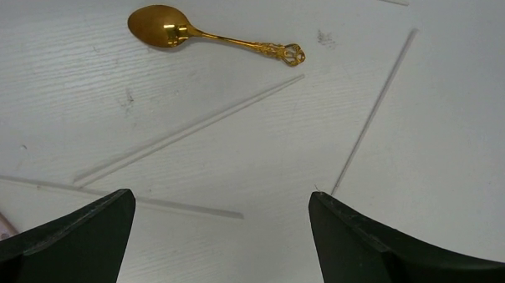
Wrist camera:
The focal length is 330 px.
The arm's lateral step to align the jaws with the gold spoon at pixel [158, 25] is 0.060 m to the left.
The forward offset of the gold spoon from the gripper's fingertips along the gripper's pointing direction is 0.183 m.
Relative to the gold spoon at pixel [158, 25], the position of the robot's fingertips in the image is lower.
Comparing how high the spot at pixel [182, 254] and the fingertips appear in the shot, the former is lower.
